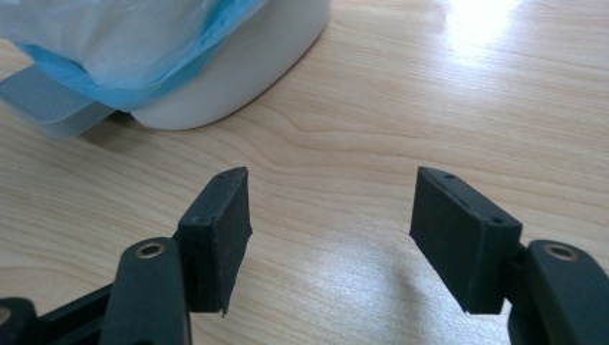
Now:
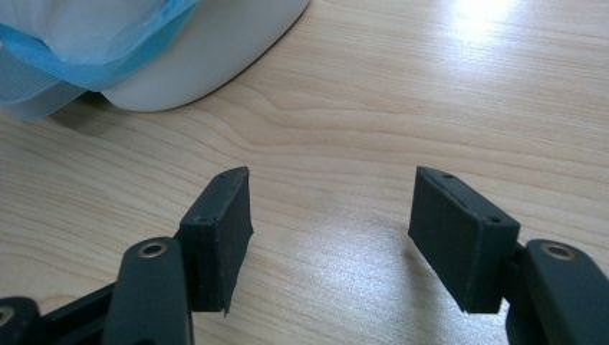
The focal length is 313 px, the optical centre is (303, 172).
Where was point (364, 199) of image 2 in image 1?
[385, 220]
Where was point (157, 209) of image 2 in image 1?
hidden
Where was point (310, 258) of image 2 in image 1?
[336, 277]
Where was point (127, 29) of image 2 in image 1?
[164, 57]
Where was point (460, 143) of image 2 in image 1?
[474, 168]
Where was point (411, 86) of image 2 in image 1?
[426, 112]
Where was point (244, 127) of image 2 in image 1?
[267, 147]
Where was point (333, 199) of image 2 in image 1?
[356, 220]
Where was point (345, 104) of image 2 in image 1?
[363, 127]
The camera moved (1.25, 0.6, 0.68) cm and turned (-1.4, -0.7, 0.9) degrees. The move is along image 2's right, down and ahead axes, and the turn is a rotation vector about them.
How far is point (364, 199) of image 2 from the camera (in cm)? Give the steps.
Same point in image 1: (385, 220)
Lens distortion: small
Without the rotation = (385, 220) rotated by (1.4, 0.7, -0.9) degrees = (389, 211)
Disparity in x = 389 - 364 = 25 px
Pixels from centre = 389 - 303 = 86 px
Depth = (focal length * move right - pixels from centre * move ahead) / disparity = (313 * 1.25 - 86 * 0.68) / 25 = (391.25 - 58.48) / 25 = 332.77 / 25 = 13.3 cm
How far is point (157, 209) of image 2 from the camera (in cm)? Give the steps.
Same point in image 1: hidden, so can't triangulate
Depth ≈ 13.6 cm
